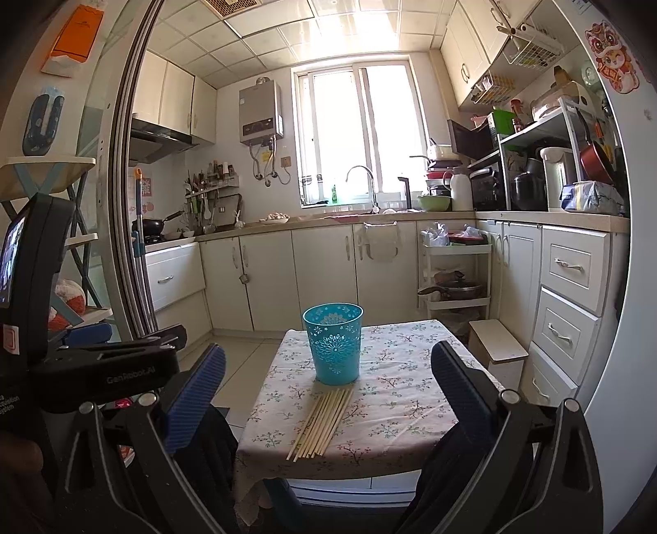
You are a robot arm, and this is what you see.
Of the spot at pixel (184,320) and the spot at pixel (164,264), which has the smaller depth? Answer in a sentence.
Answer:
Looking at the spot at pixel (184,320) and the spot at pixel (164,264), what sits nearer the lens is the spot at pixel (164,264).
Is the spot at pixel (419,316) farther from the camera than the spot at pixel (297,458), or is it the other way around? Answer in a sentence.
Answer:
In terms of distance to the camera, between the spot at pixel (419,316) and the spot at pixel (297,458) the larger belongs to the spot at pixel (419,316).
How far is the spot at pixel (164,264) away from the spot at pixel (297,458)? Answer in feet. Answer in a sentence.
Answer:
Taking depth into account, the spot at pixel (164,264) and the spot at pixel (297,458) are 4.5 feet apart.
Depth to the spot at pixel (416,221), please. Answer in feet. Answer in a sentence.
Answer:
Measured from the camera, the spot at pixel (416,221) is 4.4 feet away.
